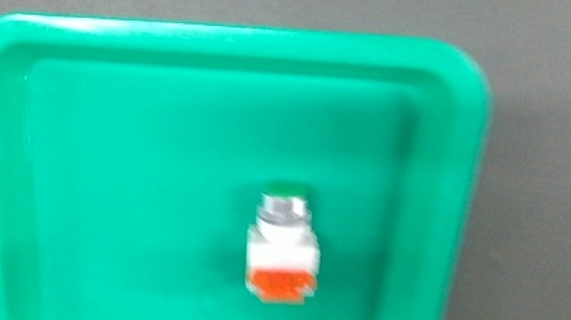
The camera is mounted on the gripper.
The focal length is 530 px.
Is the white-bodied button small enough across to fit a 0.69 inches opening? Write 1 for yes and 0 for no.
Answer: 0
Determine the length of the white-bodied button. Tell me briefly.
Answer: Judging from the image, the white-bodied button is about 2.6 inches long.
